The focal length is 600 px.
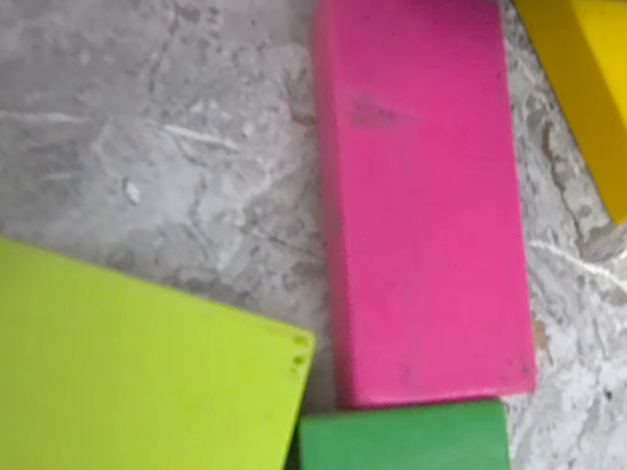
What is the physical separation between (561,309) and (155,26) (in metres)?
0.077

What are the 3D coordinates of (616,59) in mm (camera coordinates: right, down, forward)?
(51, -28, 100)

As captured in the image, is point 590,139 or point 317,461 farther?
point 590,139

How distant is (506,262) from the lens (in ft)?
0.296

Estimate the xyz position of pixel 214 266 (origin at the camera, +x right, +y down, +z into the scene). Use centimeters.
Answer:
(-1.4, 0.5, 9.8)

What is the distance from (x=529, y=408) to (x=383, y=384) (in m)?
0.032

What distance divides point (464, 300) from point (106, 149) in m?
0.055

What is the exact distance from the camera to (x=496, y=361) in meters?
0.086

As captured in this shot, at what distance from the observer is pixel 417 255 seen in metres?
0.088

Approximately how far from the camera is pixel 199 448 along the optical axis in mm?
76

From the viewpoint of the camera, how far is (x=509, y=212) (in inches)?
3.64

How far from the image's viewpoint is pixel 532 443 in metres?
0.096

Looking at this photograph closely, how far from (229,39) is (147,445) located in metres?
0.061

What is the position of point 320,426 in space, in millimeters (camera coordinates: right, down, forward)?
(1, 23, 79)

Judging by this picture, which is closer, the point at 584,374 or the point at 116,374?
the point at 116,374

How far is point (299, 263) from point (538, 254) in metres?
0.042

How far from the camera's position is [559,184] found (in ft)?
0.359

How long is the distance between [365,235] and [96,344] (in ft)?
0.116

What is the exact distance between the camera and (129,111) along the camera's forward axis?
0.103m

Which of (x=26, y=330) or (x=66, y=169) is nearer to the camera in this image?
(x=26, y=330)

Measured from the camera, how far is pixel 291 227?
0.101 m
